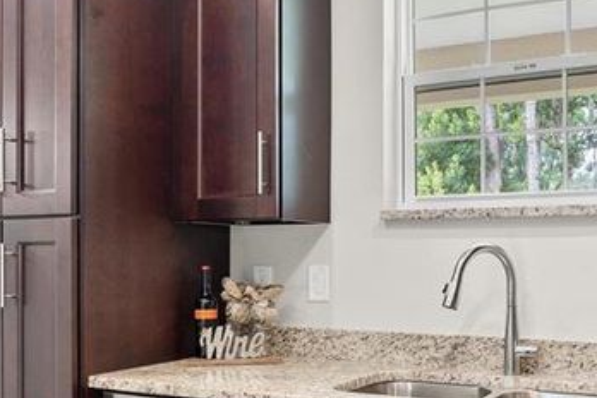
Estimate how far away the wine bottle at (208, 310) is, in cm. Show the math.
Endpoints: (208, 265), (202, 355)
Physical size ≈ 31.3 cm
Size in the image = √((208 − 202)² + (355 − 265)²) = 90 px
Focal length ≈ 790 px
Distance from the camera = focal length × physical size / size in the image = 790 × 31.3 / 90 = 274.7 cm
